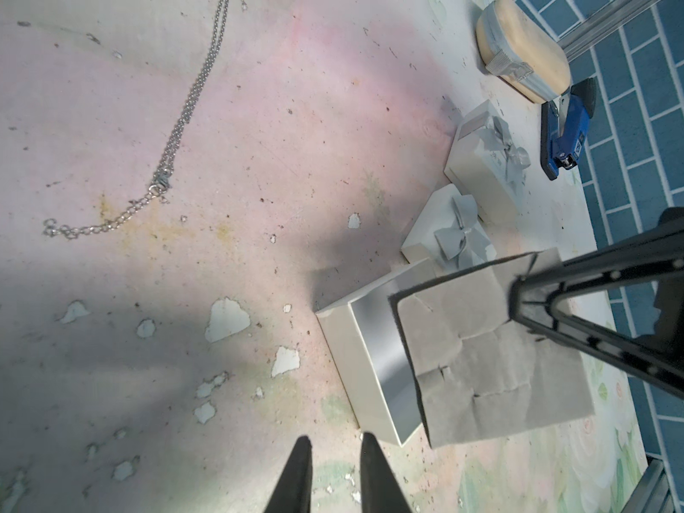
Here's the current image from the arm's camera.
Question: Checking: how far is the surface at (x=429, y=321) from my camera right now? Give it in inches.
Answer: 4

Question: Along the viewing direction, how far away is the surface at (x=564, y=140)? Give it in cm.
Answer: 42

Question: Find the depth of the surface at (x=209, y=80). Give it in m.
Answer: 0.15

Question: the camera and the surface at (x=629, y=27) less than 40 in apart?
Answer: Yes.

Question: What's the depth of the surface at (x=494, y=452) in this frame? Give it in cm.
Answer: 22

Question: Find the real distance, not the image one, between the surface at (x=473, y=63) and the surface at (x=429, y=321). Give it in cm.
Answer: 35

